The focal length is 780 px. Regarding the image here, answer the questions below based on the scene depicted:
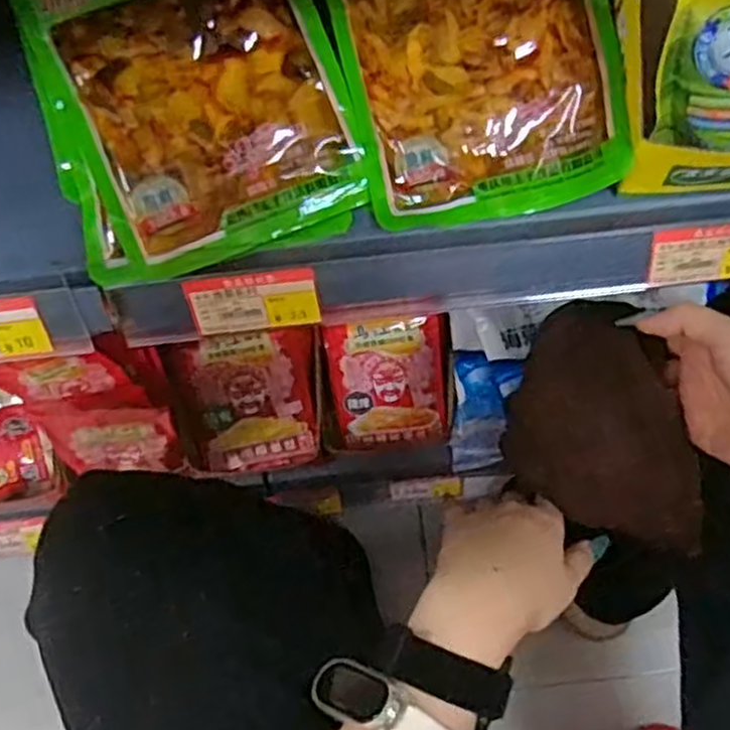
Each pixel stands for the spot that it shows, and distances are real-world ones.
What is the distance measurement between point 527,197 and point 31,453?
54.8 centimetres

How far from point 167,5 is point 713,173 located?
0.931 ft

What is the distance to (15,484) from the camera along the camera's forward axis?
74.0 centimetres

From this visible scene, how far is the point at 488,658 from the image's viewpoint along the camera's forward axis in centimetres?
34.4

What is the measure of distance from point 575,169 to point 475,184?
0.169 ft

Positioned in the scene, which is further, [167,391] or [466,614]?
[167,391]

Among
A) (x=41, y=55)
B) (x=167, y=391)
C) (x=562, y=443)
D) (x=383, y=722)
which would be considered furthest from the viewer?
(x=167, y=391)

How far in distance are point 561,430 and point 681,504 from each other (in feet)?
0.25

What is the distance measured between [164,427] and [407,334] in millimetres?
220

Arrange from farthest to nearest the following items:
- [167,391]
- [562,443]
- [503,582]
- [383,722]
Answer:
[167,391], [562,443], [503,582], [383,722]

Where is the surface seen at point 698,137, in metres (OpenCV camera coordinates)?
(0.165, -0.113, 0.375)

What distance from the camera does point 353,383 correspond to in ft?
2.30

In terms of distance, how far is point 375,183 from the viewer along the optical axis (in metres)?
0.40

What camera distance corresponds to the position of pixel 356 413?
711 millimetres

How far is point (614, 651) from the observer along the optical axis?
75.2cm

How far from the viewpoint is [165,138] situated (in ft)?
1.28

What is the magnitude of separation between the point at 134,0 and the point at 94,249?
0.415 feet

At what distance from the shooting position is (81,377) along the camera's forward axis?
2.208ft

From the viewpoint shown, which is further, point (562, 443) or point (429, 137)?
point (562, 443)

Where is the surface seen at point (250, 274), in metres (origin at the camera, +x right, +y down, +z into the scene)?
(-0.060, -0.048, 0.412)

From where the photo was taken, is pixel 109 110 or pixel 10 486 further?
pixel 10 486

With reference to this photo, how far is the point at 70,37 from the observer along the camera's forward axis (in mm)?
392

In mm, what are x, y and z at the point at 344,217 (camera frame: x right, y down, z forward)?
(-10, -78, 409)
